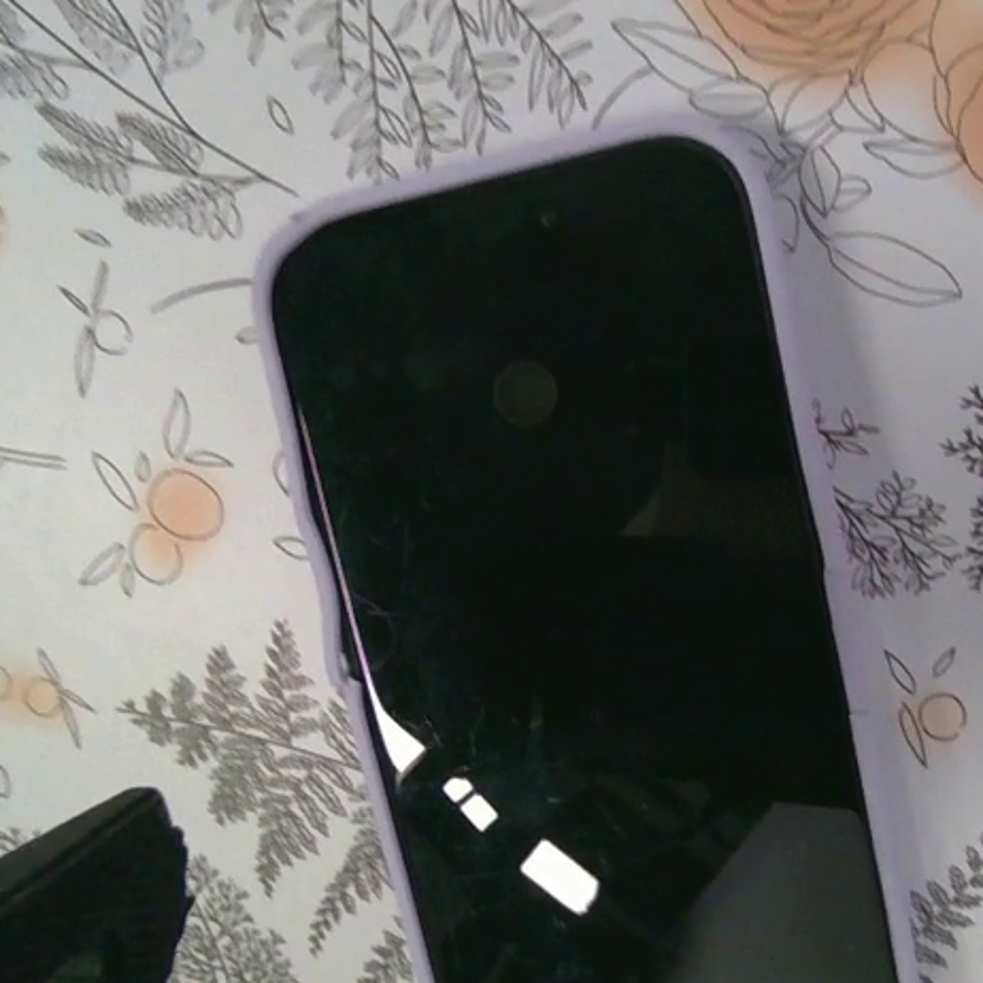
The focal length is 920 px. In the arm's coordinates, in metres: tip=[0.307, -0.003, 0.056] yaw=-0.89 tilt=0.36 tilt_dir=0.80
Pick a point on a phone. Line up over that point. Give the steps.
Phone: pixel (522, 313)
Where the gripper would land: (658, 724)
Error right in the picture: about -0.018 m
Error up in the picture: about 0.060 m
Picture right, in the arm's axes = (cos(yaw), sin(yaw)) = (cos(-0.89), sin(-0.89)) = (0.629, -0.777)
Picture up, in the arm's axes = (-sin(yaw), cos(yaw)) = (0.777, 0.629)
Move = error right * picture right + error up * picture up = -0.018 * (0.629, -0.777) + 0.060 * (0.777, 0.629) = (0.035, 0.052) m
New position = tip + move = (0.307, -0.003) + (0.035, 0.052) = (0.342, 0.049) m
Distance to move = sqrt(0.035^2 + 0.052^2) = 0.063 m
Lined up before moving (within 0.02 m)? 0.063 >= 0.02, so no
